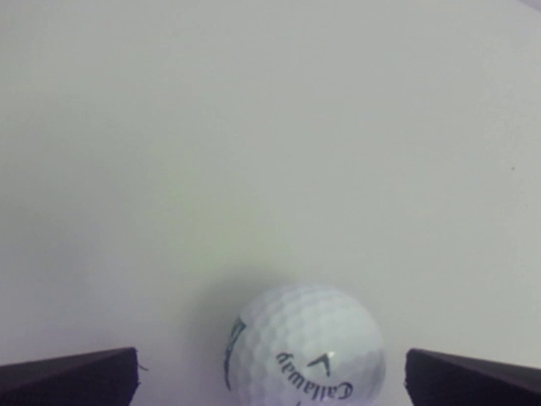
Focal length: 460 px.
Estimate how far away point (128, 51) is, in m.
0.213
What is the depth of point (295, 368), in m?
0.100
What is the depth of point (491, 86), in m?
0.209
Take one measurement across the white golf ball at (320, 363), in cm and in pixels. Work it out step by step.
Physical size ≈ 3.9 cm
Edges: (225, 363), (384, 363)
Size in the image = 384 − 225 = 159 px
